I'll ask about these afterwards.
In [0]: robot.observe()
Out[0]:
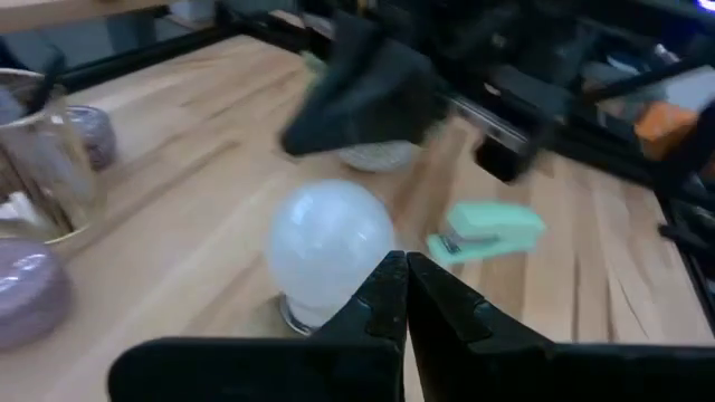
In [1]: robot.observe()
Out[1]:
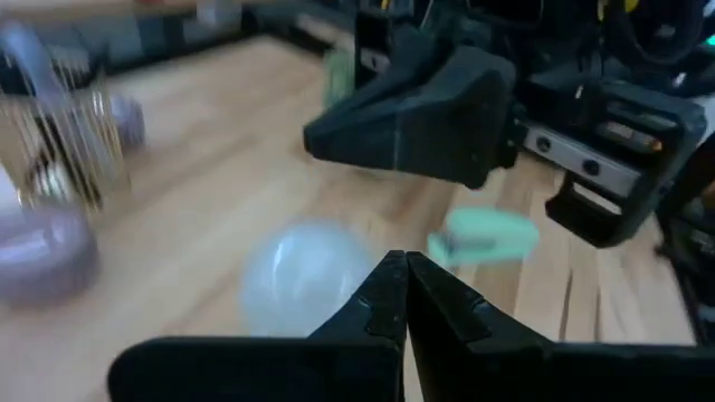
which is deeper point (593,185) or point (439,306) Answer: point (593,185)
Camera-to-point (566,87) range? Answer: 15.6 cm
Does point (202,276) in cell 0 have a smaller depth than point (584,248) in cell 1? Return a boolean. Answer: true
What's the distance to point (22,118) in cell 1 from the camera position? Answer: 22.7 cm
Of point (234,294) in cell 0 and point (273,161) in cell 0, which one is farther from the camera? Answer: point (273,161) in cell 0
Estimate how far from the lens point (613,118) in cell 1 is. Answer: 13.9 cm
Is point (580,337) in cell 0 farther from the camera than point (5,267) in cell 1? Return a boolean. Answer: true
